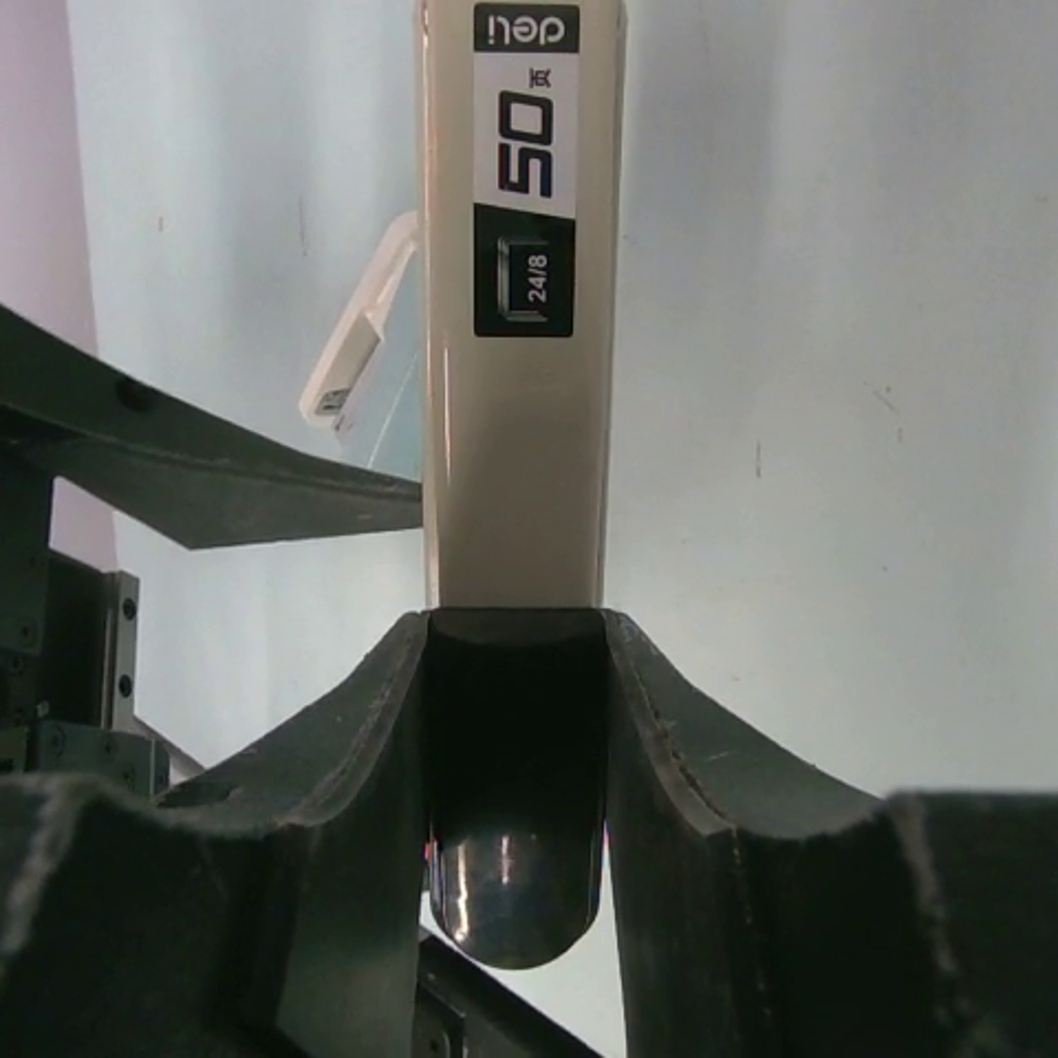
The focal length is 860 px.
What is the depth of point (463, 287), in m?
0.11
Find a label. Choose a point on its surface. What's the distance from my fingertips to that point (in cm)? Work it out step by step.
Where the fingertips would meet: pixel (511, 619), depth: about 14.9 cm
Label: pixel (523, 42), depth: about 10.4 cm
Forward = object depth - fingertip depth = 10.4 - 14.9 = -4.5 cm
Right of the fingertips: about 0.2 cm
Down from the fingertips: about -7.6 cm
Straight-line distance = sqrt(forward^2 + right^2 + down^2) = sqrt((-4.5)^2 + 0.2^2 + (-7.6)^2) = 8.8 cm
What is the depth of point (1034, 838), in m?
0.03
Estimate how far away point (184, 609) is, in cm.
53.3
